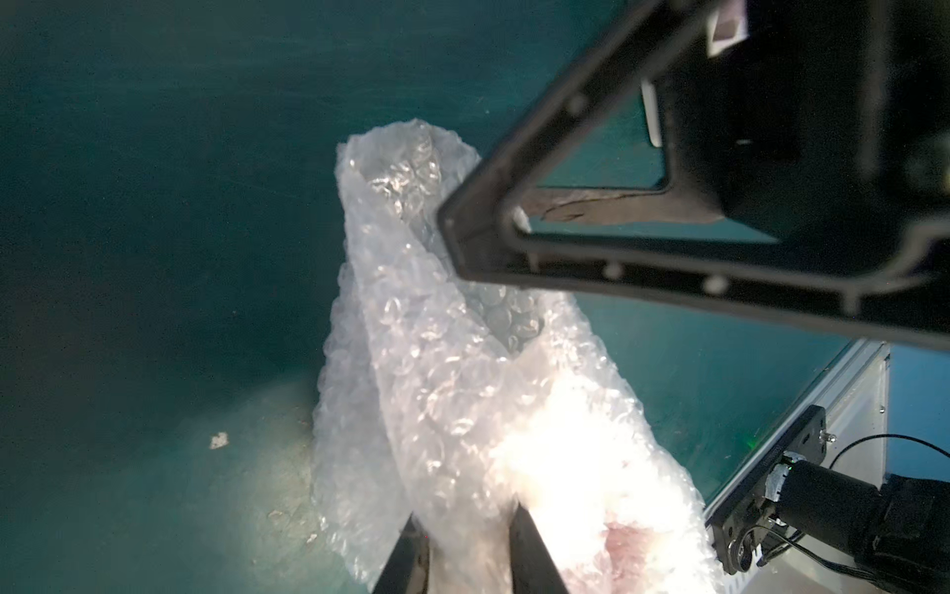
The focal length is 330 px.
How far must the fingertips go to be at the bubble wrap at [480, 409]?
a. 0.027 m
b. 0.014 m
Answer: a.
